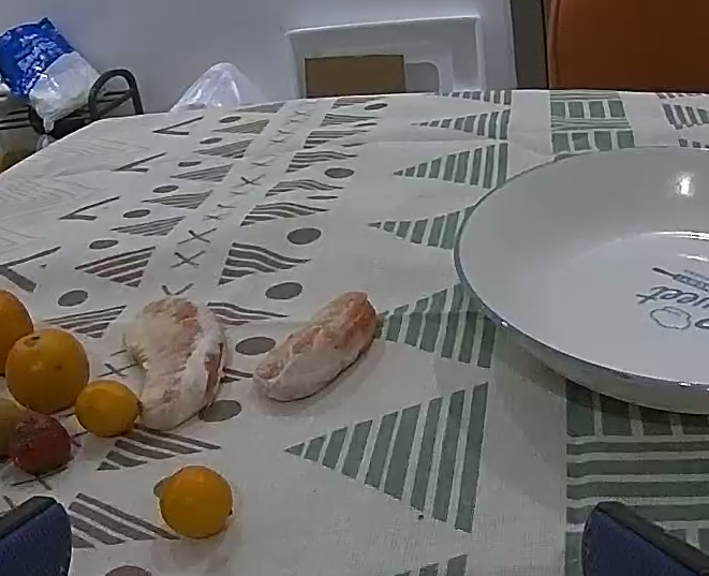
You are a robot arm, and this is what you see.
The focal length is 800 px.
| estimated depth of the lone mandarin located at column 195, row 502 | 10 inches |
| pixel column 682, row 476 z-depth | 10 inches |
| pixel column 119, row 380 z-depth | 14 inches |
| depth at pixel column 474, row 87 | 72 inches |
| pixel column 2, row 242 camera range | 20 inches |
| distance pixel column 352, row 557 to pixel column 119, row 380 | 6 inches |
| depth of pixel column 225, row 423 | 13 inches |
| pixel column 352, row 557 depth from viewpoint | 10 inches |
